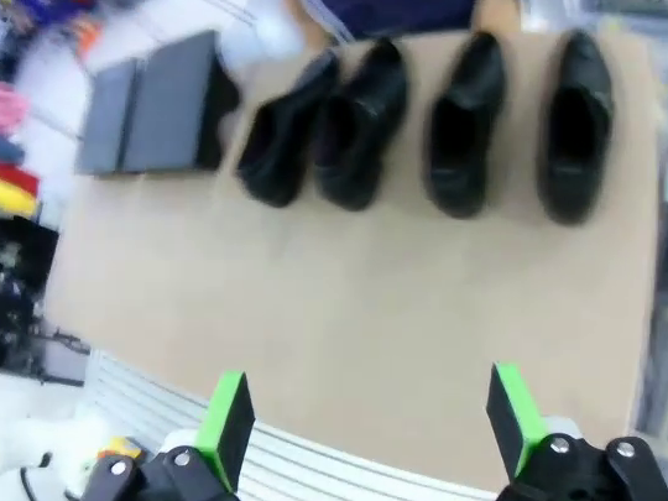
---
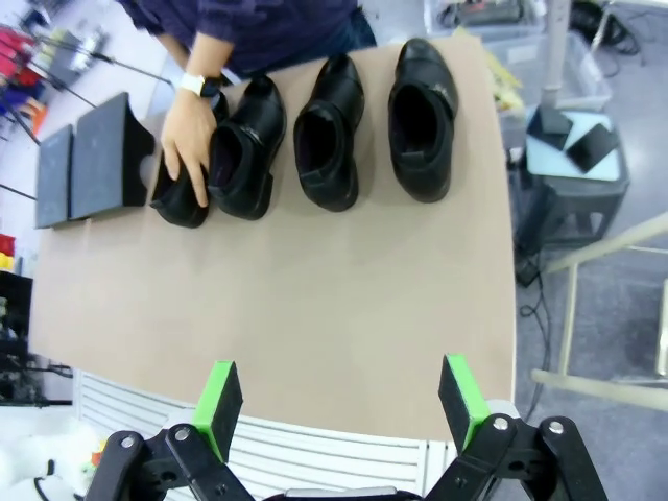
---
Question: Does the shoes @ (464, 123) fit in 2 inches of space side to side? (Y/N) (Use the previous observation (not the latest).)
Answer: N

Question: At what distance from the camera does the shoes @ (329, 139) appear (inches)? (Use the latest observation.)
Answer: 19.8 inches

